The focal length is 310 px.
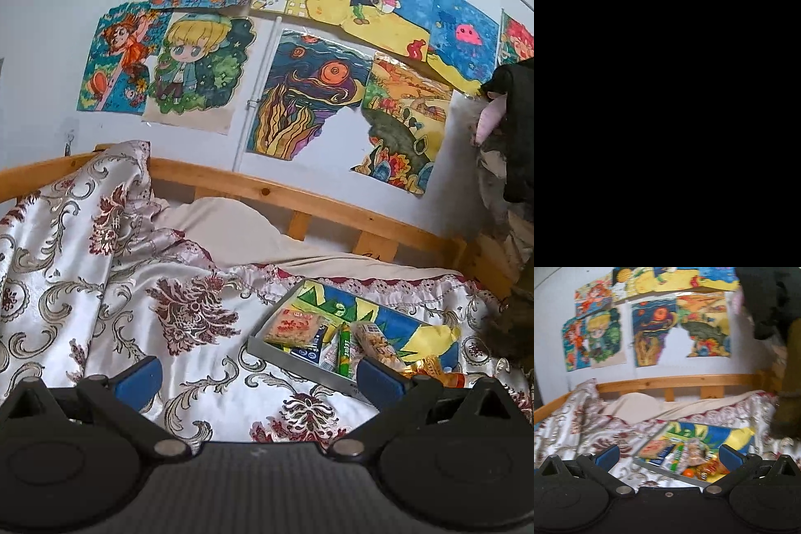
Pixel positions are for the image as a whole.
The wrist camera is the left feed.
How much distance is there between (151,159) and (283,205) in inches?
14.45

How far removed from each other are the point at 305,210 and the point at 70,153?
74.5 centimetres

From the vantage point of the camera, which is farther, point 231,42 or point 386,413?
point 231,42

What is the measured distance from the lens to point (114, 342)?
355 millimetres

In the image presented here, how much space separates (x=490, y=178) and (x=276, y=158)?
1.902 feet

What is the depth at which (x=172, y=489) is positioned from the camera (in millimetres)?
42

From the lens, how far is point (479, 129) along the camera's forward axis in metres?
0.519

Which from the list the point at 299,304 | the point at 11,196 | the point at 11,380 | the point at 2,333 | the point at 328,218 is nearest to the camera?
the point at 11,380

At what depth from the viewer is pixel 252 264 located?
649 millimetres

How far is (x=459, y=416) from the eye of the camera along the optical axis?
0.061 meters

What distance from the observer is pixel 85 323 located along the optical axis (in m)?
0.347

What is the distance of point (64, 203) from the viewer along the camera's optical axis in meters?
0.434

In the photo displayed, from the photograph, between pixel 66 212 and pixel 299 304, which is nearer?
pixel 66 212

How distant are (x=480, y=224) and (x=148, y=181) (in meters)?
0.972

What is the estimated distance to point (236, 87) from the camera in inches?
27.74

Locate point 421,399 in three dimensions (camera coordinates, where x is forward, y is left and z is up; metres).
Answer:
(0.076, -0.047, -0.039)

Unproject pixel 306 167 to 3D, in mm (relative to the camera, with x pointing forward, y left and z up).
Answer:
(786, -107, 268)
